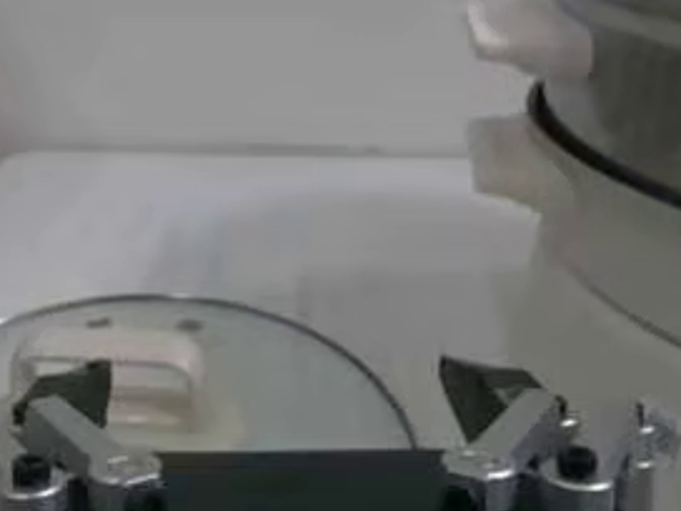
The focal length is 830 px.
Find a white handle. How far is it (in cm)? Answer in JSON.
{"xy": [524, 36], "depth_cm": 33.5}
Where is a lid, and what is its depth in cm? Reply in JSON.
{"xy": [246, 354], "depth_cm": 45.5}
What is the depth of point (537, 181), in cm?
35.4
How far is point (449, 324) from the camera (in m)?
0.489
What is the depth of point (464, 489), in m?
0.158
